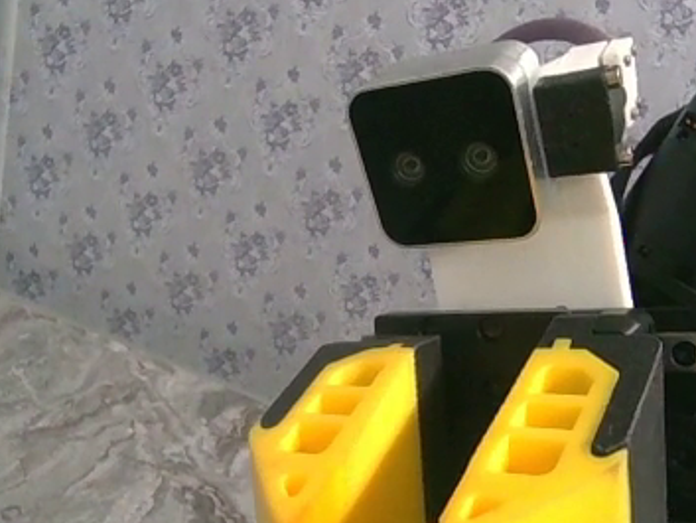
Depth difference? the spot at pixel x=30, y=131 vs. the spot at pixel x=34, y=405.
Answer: It's 17.7 cm deeper.
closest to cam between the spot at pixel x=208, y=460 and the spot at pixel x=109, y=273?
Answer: The spot at pixel x=208, y=460 sits closer.
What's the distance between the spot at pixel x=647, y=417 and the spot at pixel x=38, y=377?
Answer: It's about 60.7 cm.
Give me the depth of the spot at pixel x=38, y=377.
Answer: About 65.0 cm.
